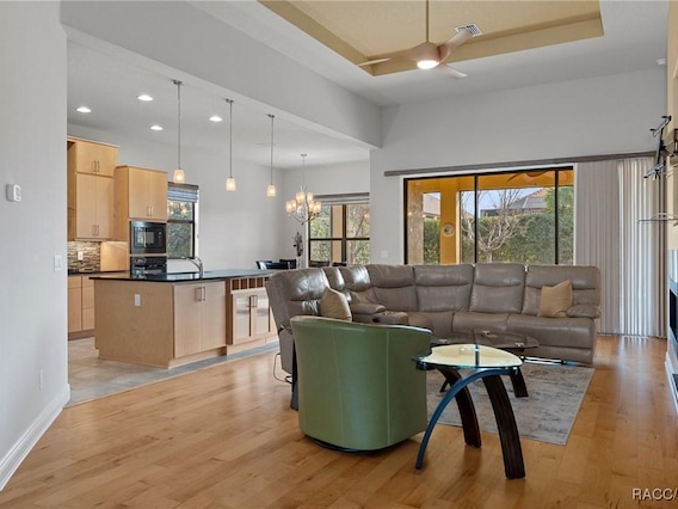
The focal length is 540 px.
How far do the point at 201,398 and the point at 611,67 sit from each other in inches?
234

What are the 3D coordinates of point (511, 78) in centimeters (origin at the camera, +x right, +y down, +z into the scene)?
(220, -224, 692)

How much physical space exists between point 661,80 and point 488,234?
2.89 m

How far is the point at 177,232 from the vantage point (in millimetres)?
9602

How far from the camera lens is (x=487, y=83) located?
7.12 m

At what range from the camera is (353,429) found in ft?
9.84

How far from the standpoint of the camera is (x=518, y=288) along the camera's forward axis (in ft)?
19.7

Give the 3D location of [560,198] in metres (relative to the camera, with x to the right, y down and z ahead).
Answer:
(3.05, -0.77, 7.50)

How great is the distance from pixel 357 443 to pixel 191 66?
3502 millimetres

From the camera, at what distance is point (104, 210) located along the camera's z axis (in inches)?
305

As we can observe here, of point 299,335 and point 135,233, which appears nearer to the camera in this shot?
point 299,335

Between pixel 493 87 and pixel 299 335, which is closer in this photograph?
pixel 299 335

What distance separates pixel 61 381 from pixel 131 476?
5.14 feet

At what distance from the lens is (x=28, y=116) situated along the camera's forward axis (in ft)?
10.7

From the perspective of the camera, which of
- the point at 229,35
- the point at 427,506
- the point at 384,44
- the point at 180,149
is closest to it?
the point at 427,506

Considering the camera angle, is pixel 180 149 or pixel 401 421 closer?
pixel 401 421

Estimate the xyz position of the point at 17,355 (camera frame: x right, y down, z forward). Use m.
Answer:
(-1.80, 0.56, 3.04)

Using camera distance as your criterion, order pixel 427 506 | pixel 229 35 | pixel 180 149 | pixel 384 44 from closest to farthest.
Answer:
pixel 427 506, pixel 229 35, pixel 384 44, pixel 180 149

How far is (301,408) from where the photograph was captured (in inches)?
130

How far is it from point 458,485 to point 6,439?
232cm

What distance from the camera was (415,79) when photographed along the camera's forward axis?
696 cm

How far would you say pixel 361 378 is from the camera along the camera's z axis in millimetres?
2939

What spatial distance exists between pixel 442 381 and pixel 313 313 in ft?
4.11
